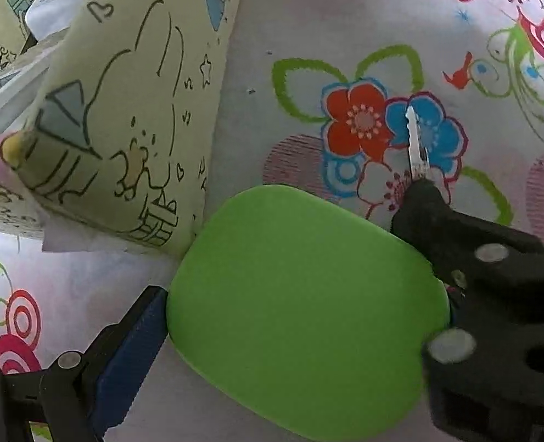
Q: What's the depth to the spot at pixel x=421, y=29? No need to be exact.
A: 15 centimetres
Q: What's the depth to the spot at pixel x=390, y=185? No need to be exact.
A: 14 centimetres
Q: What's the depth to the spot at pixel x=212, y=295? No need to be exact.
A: 11 centimetres
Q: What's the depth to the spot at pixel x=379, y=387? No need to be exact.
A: 9 centimetres
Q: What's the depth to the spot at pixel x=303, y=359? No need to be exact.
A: 10 centimetres
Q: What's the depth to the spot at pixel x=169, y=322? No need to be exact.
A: 11 centimetres
